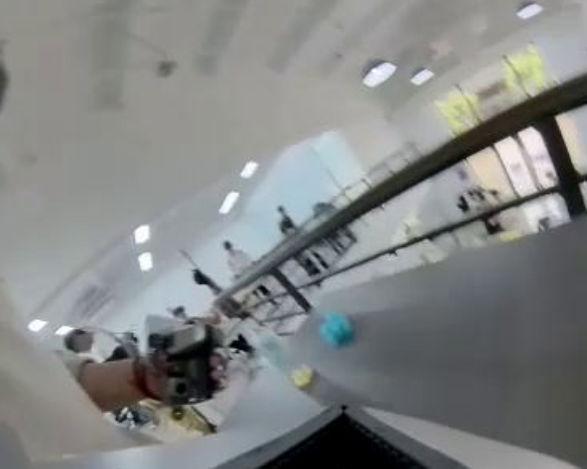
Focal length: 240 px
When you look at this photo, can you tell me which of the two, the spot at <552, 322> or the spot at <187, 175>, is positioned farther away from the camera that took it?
The spot at <187, 175>.

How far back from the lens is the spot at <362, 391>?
38.7 centimetres.

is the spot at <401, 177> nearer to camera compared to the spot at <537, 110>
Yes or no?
No.

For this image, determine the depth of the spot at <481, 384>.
22.6 centimetres.

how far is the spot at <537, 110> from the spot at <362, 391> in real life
71.0 centimetres.

